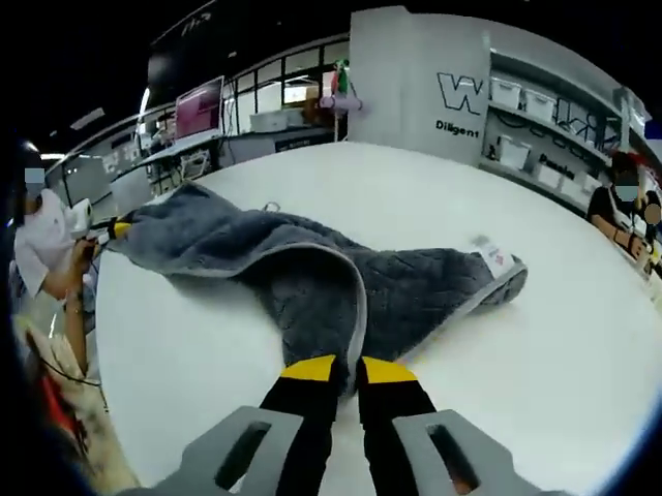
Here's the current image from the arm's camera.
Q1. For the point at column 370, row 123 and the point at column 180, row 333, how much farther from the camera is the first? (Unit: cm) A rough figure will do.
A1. ~222 centimetres

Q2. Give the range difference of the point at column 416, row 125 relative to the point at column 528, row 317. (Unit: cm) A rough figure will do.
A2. ~200 centimetres

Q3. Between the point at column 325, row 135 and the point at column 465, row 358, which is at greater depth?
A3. the point at column 325, row 135

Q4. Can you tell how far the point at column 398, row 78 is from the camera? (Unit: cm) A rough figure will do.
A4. ~187 centimetres

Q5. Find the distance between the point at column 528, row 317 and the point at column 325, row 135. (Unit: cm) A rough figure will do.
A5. ~281 centimetres

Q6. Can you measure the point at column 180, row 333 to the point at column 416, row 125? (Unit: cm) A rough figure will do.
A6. ~280 centimetres

